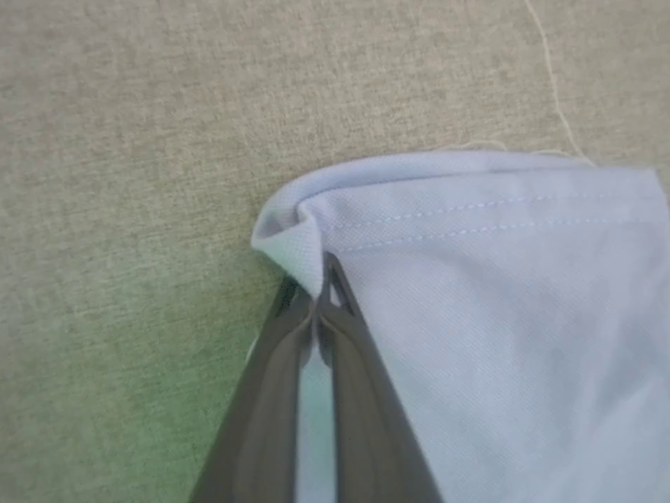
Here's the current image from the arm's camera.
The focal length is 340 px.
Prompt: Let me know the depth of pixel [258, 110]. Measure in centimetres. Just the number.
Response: 9

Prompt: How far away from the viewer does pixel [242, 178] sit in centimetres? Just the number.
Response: 9

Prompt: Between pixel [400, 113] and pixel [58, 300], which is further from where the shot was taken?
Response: pixel [400, 113]

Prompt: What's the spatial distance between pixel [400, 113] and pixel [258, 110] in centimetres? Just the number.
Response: 4

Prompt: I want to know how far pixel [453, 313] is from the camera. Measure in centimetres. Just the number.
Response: 10

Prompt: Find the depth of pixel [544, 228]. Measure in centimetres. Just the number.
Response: 11

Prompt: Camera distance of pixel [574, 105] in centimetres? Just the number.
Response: 12

